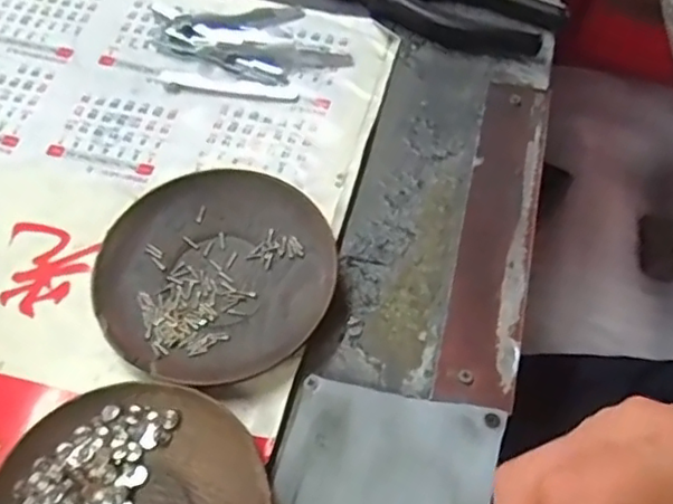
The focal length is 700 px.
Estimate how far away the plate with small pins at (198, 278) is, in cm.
35.1
